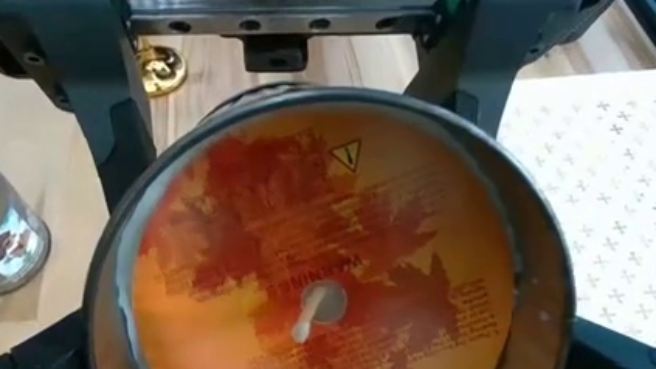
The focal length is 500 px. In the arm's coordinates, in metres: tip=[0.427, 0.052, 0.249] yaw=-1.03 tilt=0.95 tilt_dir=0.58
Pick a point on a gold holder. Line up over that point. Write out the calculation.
Gold holder: at (162, 62)
Going straight down, the gripper lands at: (323, 304)
Gap right in the picture: about -0.135 m
Gap up in the picture: about 0.356 m
Picture right, in the arm's axes = (cos(yaw), sin(yaw)) = (cos(-1.03), sin(-1.03)) = (0.515, -0.857)
Picture up, in the arm's axes = (-sin(yaw), cos(yaw)) = (0.857, 0.515)
Move = gap right * picture right + gap up * picture up = -0.135 * (0.515, -0.857) + 0.356 * (0.857, 0.515) = (0.236, 0.299) m
New position = tip + move = (0.427, 0.052) + (0.236, 0.299) = (0.663, 0.351) m
Distance to move = sqrt(0.236^2 + 0.299^2) = 0.381 m
Lined up to begin with (within 0.02 m)? 0.381 >= 0.02, so no
